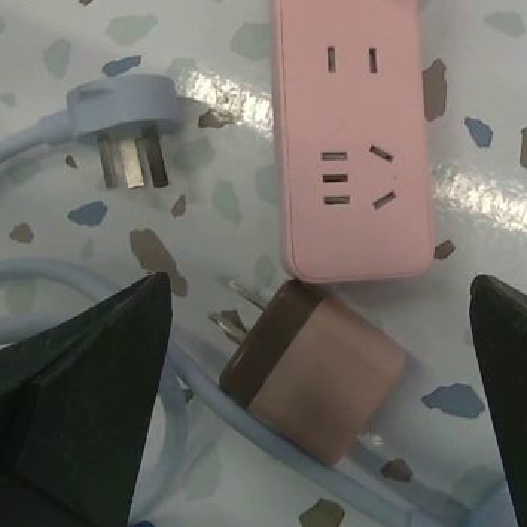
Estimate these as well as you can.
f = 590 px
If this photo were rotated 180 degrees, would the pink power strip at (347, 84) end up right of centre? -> no
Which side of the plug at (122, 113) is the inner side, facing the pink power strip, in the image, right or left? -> right
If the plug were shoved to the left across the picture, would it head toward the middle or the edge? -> the edge
